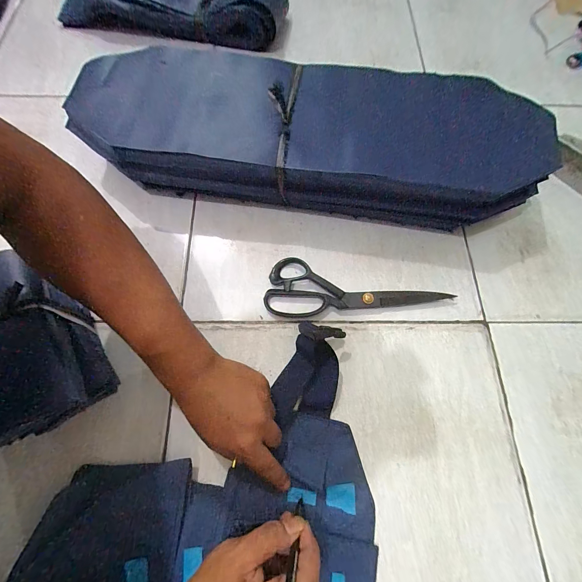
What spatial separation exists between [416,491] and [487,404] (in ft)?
0.432

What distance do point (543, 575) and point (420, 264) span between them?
1.162 feet

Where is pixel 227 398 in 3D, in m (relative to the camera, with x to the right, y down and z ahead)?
(-0.061, 0.103, 0.283)

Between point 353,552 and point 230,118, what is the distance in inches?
21.80

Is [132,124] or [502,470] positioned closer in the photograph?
[502,470]

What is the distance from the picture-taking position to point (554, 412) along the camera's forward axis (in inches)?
13.77

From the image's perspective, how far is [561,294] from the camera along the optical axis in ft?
1.314

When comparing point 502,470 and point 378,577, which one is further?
point 502,470

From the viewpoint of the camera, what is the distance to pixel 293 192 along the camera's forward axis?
392 mm

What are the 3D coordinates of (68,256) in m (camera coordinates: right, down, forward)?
(-0.179, -0.028, 0.237)

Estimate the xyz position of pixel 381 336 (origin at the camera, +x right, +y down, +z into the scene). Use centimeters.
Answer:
(11.7, 5.9, 37.9)

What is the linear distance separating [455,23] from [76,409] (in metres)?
0.970

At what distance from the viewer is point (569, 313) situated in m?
0.391

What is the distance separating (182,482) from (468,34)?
93.5cm

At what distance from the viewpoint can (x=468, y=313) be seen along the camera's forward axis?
1.274 ft

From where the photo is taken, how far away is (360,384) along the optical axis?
35.8cm

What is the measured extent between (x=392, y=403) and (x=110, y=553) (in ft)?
1.075

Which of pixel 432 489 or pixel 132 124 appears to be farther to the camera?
pixel 132 124

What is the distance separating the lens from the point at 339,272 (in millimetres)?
413

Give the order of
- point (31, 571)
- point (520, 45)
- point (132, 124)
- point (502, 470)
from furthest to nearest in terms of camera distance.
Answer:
1. point (520, 45)
2. point (132, 124)
3. point (502, 470)
4. point (31, 571)

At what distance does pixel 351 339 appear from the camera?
0.375 m

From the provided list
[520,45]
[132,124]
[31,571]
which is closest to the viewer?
[31,571]

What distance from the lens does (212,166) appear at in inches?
14.09
